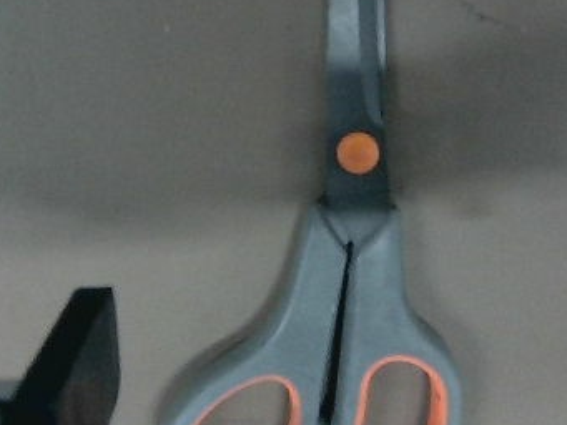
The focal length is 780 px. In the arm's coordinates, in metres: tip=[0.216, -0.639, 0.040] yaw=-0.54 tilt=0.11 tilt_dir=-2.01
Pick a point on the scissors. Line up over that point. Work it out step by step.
Scissors: at (356, 151)
Where the gripper would land: (341, 216)
Offset right in the picture ~ 0.004 m
Offset up in the picture ~ 0.017 m
Picture right, in the arm's axes = (cos(yaw), sin(yaw)) = (cos(-0.54), sin(-0.54)) = (0.858, -0.514)
Picture up, in the arm's axes = (-sin(yaw), cos(yaw)) = (0.514, 0.858)
Move = offset right * picture right + offset up * picture up = 0.004 * (0.858, -0.514) + 0.017 * (0.514, 0.858) = (0.012, 0.013) m
Goal = tip + move = (0.216, -0.639) + (0.012, 0.013) = (0.228, -0.626) m
Length of the move = sqrt(0.012**2 + 0.013**2) = 0.018 m
Already lined up (within 0.02 m)? 0.018 < 0.02, so yes
